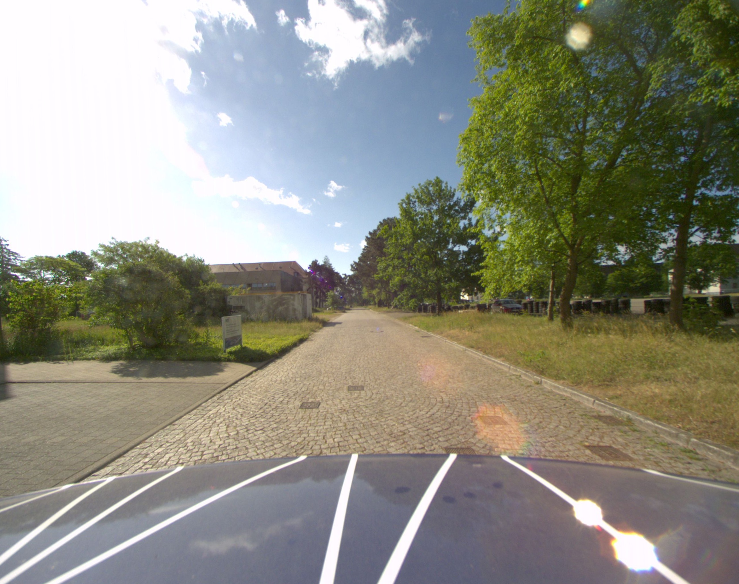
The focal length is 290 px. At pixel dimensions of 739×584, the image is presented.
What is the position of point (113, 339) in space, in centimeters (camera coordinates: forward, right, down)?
(1085, -1011, 185)

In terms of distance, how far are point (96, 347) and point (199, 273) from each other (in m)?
17.2

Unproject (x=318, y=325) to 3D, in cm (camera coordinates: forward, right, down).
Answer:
(1943, -354, 232)

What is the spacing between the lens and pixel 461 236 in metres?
24.0

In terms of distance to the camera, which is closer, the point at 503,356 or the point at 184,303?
the point at 503,356

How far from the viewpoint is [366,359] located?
8.92m

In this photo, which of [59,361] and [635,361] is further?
[59,361]

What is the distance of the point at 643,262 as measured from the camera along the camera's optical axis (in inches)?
406

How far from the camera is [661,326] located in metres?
7.63

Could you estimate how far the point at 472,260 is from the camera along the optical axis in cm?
2359

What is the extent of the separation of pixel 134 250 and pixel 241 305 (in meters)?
8.69

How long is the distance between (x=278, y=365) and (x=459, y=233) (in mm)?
17399

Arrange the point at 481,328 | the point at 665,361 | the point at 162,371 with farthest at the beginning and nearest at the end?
the point at 481,328 > the point at 162,371 > the point at 665,361

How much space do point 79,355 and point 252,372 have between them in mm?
6410

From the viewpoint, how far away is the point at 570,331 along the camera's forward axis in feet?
32.7

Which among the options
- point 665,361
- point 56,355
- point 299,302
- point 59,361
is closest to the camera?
point 665,361

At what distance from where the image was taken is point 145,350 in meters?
9.31

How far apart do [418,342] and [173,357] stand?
8891mm

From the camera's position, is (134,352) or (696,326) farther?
(134,352)

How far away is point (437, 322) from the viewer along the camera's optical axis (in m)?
17.7

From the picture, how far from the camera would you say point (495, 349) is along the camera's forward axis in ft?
28.9

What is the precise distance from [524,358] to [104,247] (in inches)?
1035

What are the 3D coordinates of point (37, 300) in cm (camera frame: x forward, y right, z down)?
(948, -1149, 28)
